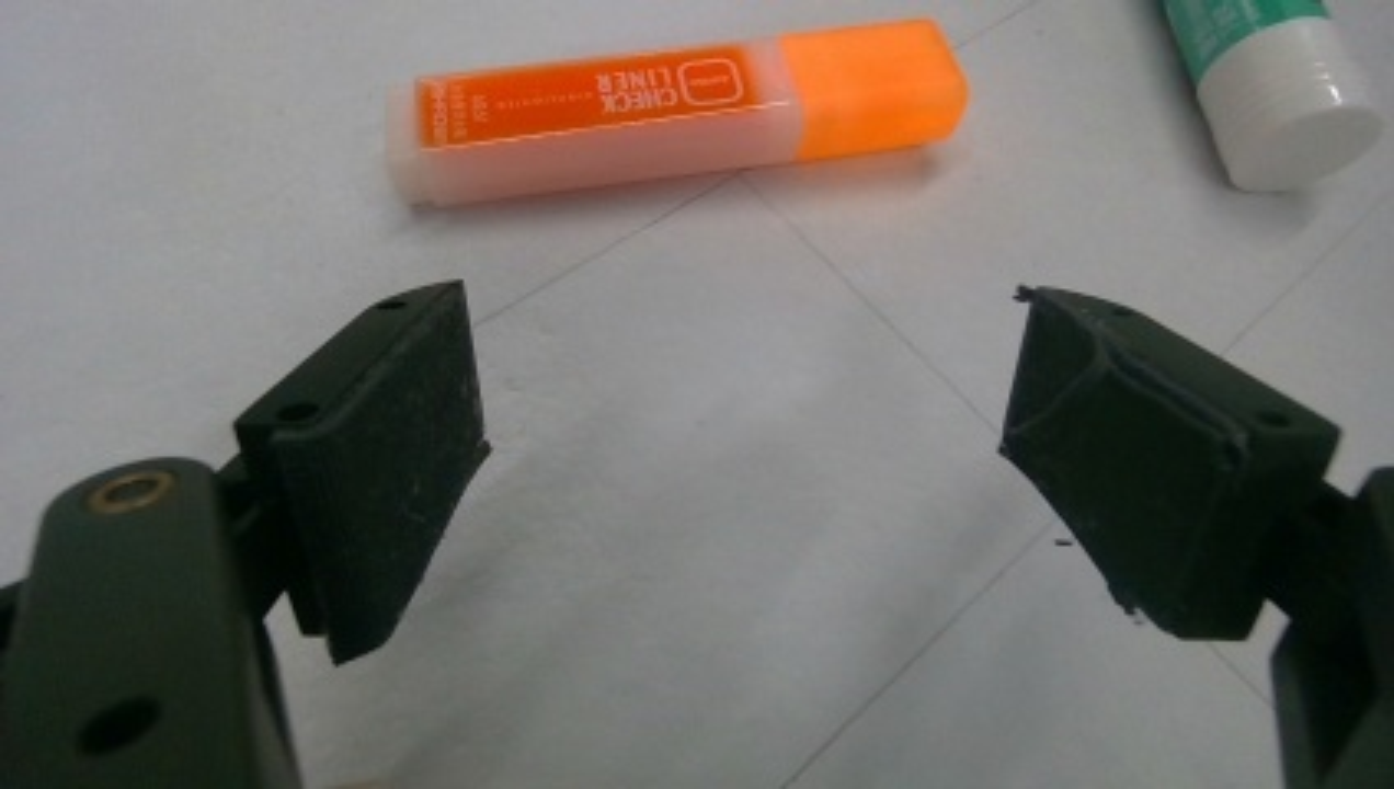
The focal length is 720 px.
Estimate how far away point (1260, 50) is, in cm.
15.1
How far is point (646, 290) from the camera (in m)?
0.139
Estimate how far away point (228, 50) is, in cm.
15.8
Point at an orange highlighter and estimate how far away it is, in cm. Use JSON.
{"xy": [843, 90], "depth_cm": 14.2}
